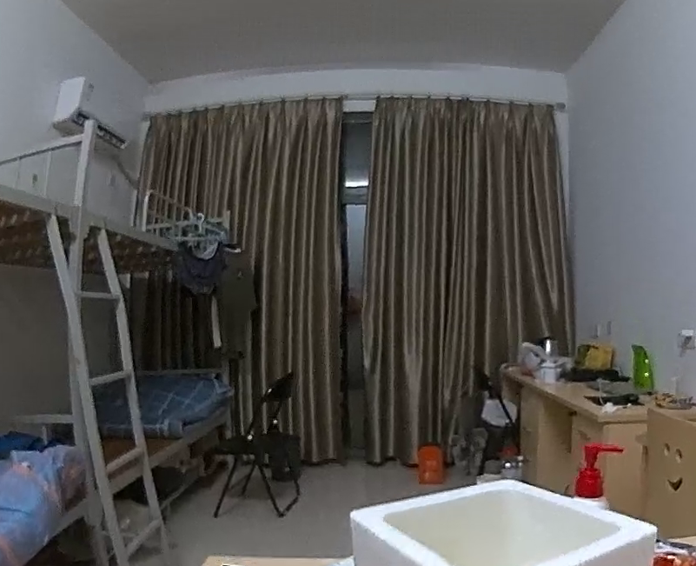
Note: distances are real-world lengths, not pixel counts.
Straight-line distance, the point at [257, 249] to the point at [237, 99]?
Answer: 4.2 ft
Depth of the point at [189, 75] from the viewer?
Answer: 13.7 ft
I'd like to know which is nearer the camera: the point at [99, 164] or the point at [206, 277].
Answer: The point at [206, 277]
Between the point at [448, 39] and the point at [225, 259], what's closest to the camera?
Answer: The point at [225, 259]
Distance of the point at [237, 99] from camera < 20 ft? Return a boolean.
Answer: True
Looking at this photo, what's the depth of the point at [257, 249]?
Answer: 13.0 ft
